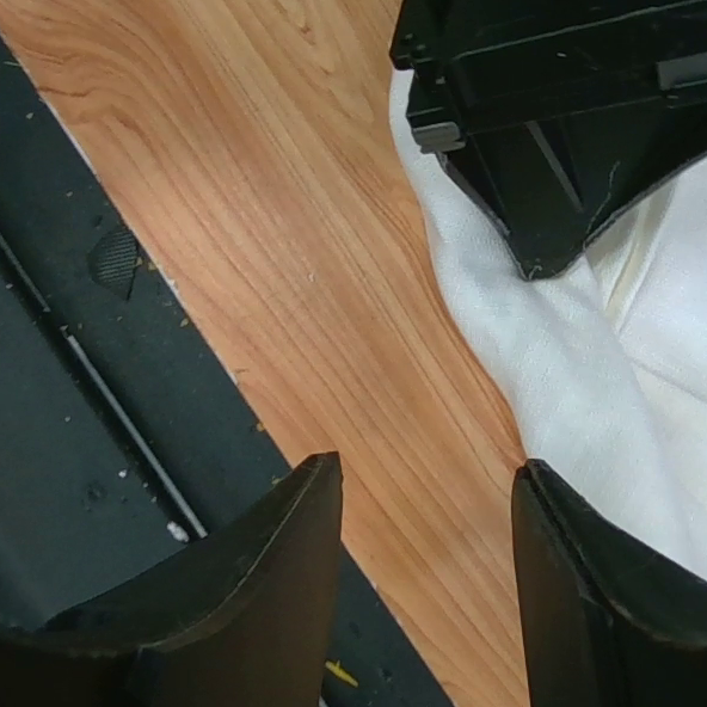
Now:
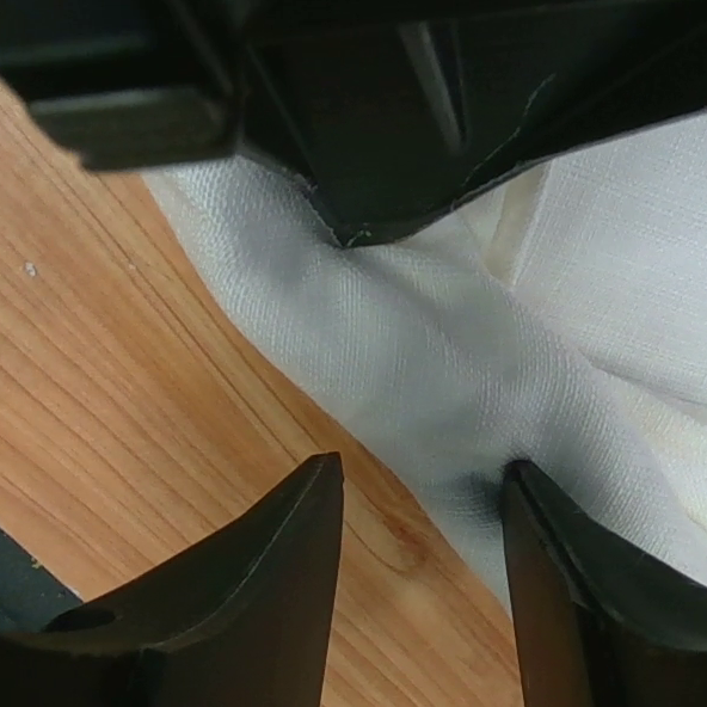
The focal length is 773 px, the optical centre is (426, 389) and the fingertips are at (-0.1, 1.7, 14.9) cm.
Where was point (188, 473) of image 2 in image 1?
[382, 410]
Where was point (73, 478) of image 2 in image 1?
[315, 405]
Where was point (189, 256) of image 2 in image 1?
[433, 267]
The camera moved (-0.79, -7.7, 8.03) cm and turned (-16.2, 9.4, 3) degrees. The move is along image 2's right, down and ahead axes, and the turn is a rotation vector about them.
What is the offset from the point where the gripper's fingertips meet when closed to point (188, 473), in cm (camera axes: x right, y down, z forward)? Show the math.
In image 1: (382, 410)
Lens distortion: small
Without the rotation = (382, 410) rotated by (16.2, -9.4, -3) degrees = (243, 190)
Parallax in y = 190 - 473 = -283 px
Pixels from centre = 190 - 389 = -199 px
Depth = (focal length · move down - pixels from centre · move ahead) / parallax = (773 · (-7.7) - (-199) · 8.03) / (-283) = (-5952.1 - (-1597.97)) / (-283) = -4354.13 / (-283) = 15.4 cm
Right of the camera = (x - centre x) · depth / focal length = (188 - 426) · 15.4 / 773 = -4.7 cm
Down from the camera = (y - centre y) · depth / focal length = (473 - 389) · 15.4 / 773 = 1.7 cm
Offset = (right, down, depth) - fingertips = (-4.7, 1.7, 15.4) - (-0.1, 1.7, 14.9) = (-4.6, 0.0, 0.5) cm
Between the fingers? maybe
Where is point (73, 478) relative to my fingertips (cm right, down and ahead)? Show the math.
In image 1: (315, 405)
Lens distortion: small
Without the rotation = (315, 405) rotated by (16.2, -9.4, -3) degrees = (169, 187)
Parallax in y = 187 - 478 = -291 px
Pixels from centre = 187 - 389 = -202 px
Depth = (focal length · move down - pixels from centre · move ahead) / parallax = (773 · (-7.7) - (-202) · 8.03) / (-291) = (-5952.1 - (-1622.06)) / (-291) = -4330.04 / (-291) = 14.9 cm
Right of the camera = (x - centre x) · depth / focal length = (73 - 426) · 14.9 / 773 = -6.8 cm
Down from the camera = (y - centre y) · depth / focal length = (478 - 389) · 14.9 / 773 = 1.7 cm
Offset = (right, down, depth) - fingertips = (-6.8, 1.7, 14.9) - (-0.1, 1.7, 14.9) = (-6.7, 0.0, 0.0) cm
Between the fingers? no
